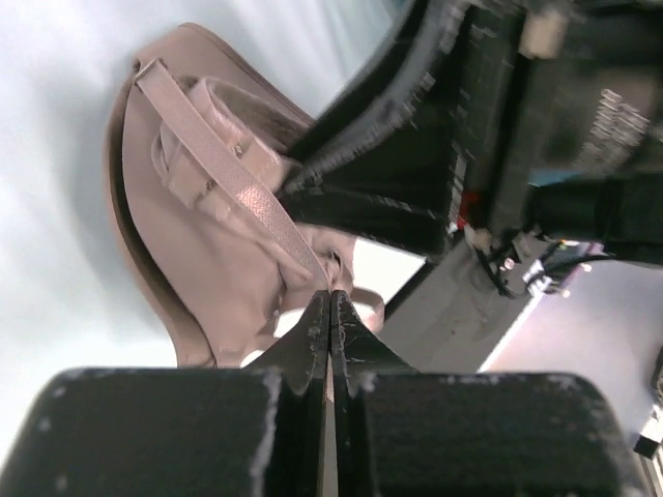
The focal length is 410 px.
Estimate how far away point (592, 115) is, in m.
0.114
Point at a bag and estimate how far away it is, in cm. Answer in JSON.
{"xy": [201, 129], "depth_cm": 14.7}
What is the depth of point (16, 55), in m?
0.180
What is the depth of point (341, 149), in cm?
15.0
